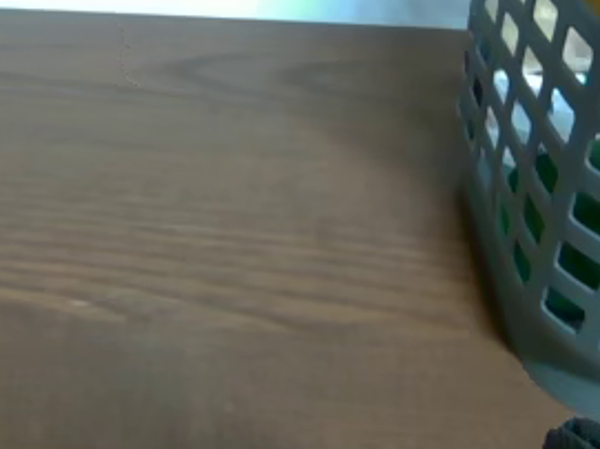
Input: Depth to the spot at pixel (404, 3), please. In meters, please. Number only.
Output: 0.610
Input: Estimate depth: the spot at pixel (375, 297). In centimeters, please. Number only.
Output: 35.7
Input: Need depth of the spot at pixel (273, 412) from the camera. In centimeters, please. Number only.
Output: 29.5
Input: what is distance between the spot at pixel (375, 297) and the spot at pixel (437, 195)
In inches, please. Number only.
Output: 3.9
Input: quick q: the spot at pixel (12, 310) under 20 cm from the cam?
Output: no
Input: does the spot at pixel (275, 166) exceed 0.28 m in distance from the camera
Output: yes
